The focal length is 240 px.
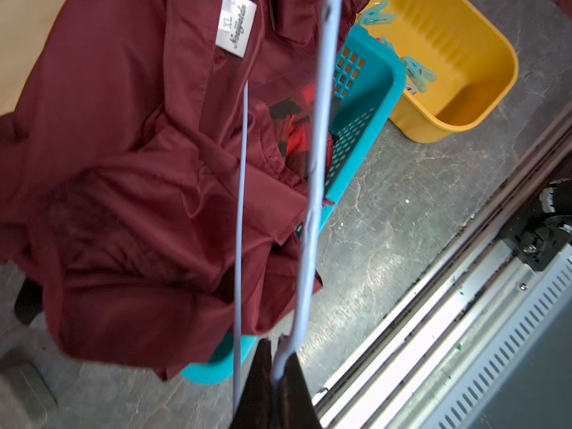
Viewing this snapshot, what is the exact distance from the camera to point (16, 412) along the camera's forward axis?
22.6cm

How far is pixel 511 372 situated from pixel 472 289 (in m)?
0.105

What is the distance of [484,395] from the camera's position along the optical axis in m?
0.320

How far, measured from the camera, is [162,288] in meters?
0.149

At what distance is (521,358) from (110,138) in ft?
1.700

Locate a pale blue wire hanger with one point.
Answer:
(317,148)

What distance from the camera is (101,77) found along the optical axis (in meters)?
0.162

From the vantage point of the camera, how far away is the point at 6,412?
8.87 inches

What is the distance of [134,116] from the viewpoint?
0.171 meters

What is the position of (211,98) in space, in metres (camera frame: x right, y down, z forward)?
(-0.056, -0.081, 0.177)

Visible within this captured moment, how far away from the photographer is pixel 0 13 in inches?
12.28

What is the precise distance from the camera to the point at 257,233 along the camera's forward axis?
0.596ft

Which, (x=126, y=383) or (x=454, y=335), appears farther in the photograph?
(x=454, y=335)

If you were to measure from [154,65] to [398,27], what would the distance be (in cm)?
39.1

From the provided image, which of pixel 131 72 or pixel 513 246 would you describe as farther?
pixel 513 246

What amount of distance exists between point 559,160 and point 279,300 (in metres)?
0.484

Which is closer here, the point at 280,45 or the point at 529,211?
the point at 280,45

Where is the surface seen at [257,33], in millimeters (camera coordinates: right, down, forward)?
(-21, -123, 173)
